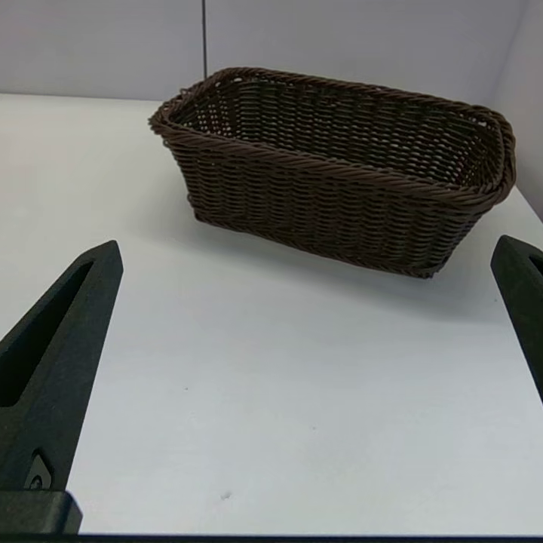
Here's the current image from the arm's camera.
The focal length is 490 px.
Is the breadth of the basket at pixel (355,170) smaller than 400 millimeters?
Yep.
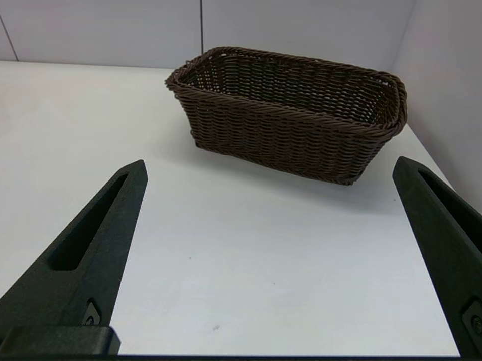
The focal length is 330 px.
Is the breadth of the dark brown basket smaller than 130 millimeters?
Nope.
